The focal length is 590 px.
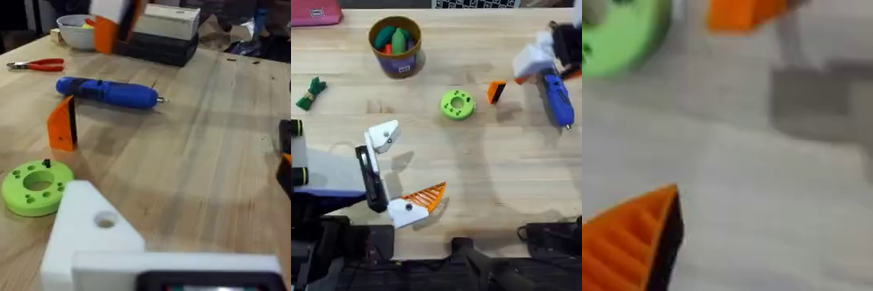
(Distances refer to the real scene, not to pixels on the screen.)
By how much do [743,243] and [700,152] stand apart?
6.8cm

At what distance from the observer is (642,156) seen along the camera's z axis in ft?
1.268

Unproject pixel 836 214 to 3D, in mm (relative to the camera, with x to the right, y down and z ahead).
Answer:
(69, 44, 364)

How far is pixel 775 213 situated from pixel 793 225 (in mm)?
14

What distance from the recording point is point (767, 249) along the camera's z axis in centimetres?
38.5

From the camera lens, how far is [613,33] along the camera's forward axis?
13.45 inches

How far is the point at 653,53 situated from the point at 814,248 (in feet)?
0.515

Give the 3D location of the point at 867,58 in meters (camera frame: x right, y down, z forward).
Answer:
(0.079, -0.049, 0.328)

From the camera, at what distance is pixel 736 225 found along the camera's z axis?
38.5cm

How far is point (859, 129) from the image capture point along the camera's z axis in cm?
34.2

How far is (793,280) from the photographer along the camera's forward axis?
1.272 feet

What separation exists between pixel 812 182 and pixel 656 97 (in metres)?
0.109

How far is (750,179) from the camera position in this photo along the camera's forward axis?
0.372 metres

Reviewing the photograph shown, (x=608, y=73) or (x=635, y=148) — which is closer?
(x=608, y=73)

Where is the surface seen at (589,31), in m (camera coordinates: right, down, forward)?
(-0.076, -0.064, 0.348)

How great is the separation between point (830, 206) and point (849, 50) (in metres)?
0.098

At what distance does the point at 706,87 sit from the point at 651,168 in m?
0.067

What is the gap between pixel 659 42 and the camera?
0.353m

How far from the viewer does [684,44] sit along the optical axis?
0.354 m
